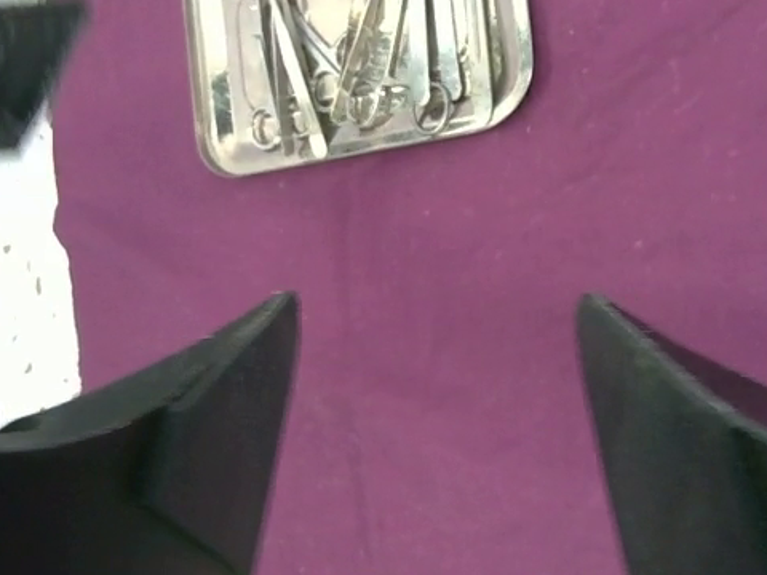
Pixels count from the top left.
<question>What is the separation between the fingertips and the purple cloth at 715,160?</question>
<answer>About 185 millimetres from the purple cloth at 715,160.</answer>
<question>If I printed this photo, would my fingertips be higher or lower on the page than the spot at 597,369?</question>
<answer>The fingertips are higher in the photo.</answer>
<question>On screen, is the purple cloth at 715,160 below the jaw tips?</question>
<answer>No.</answer>
